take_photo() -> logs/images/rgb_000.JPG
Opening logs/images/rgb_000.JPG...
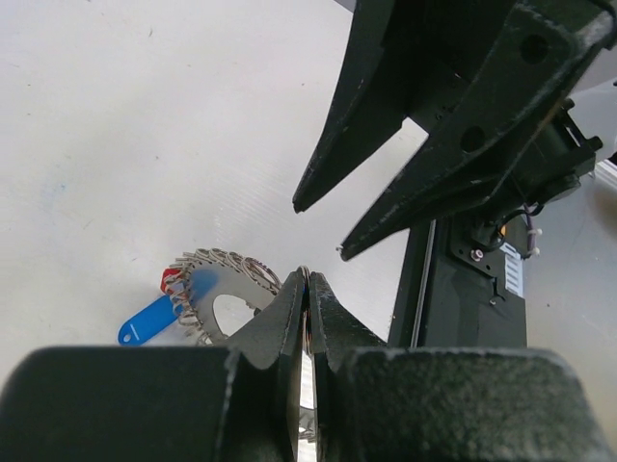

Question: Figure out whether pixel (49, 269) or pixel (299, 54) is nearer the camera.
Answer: pixel (49, 269)

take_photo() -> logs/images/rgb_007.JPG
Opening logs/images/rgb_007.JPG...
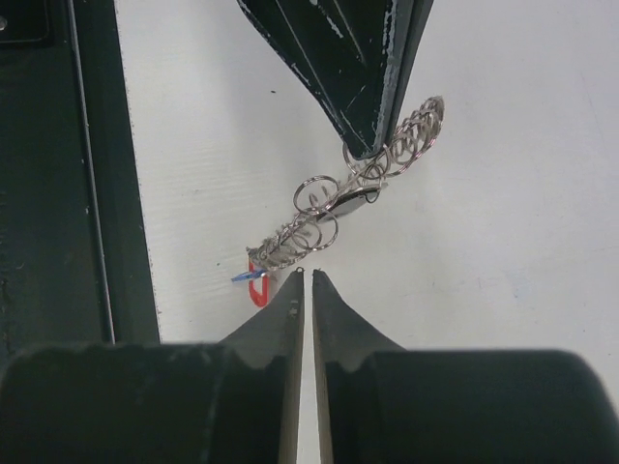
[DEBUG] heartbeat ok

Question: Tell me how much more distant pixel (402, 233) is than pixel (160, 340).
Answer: 4.5 centimetres

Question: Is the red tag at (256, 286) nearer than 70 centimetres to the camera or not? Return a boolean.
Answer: true

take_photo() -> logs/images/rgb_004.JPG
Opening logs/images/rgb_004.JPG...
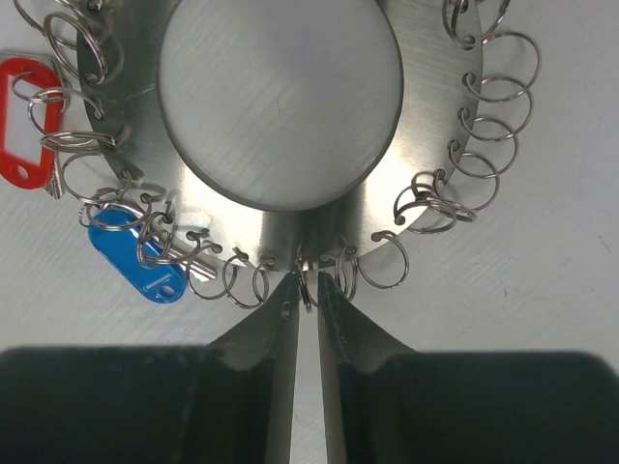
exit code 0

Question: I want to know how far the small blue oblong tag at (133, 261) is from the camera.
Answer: 15.7 centimetres

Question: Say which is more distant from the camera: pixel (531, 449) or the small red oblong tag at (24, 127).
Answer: the small red oblong tag at (24, 127)

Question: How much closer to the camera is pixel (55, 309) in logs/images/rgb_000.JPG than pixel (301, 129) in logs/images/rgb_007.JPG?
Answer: 7.5 centimetres

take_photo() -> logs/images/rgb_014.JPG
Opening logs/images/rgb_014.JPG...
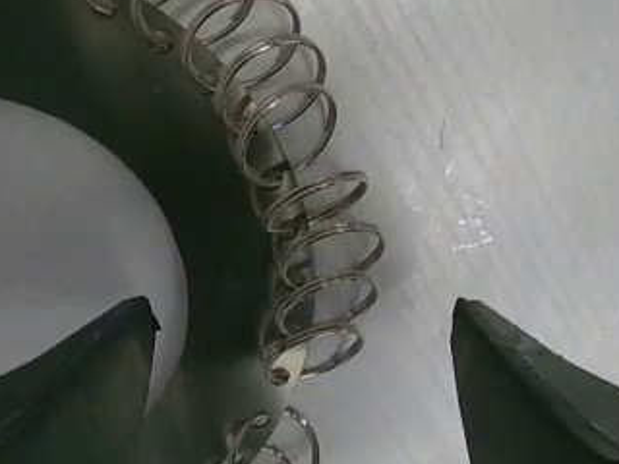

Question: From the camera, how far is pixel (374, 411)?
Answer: 17.4 centimetres

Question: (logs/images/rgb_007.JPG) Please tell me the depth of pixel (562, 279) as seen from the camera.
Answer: 34.0 centimetres

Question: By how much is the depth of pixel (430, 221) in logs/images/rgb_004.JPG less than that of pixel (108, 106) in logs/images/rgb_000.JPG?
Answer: 18.2 centimetres

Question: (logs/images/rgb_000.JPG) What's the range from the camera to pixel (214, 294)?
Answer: 22.2 centimetres

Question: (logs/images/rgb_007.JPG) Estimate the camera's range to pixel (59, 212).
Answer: 27.9 centimetres

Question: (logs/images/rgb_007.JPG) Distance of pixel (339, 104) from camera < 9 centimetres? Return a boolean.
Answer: false

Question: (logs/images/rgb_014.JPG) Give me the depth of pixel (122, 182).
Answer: 14.5 centimetres

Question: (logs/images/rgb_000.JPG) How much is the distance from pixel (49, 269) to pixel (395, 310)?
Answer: 29.0 centimetres

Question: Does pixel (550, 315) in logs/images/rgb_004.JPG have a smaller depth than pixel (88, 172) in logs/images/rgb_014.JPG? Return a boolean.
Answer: false

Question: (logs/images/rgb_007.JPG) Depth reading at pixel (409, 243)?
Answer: 32.2 centimetres

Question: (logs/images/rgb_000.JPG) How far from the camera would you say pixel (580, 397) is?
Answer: 3.1 centimetres

